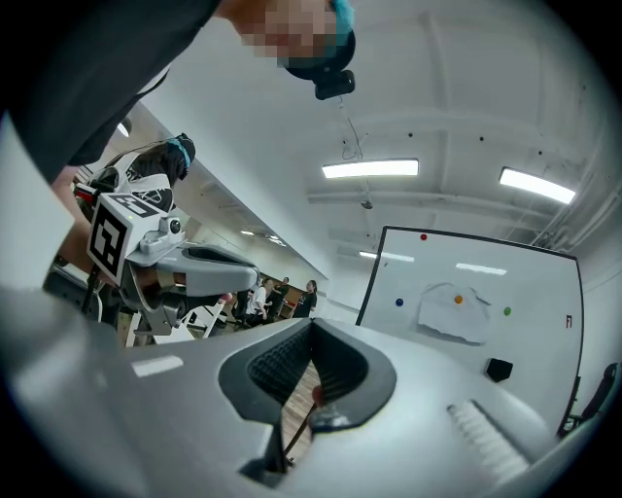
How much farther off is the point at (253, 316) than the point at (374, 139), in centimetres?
77

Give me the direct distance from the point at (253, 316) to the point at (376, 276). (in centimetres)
294

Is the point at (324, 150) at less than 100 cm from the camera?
No.

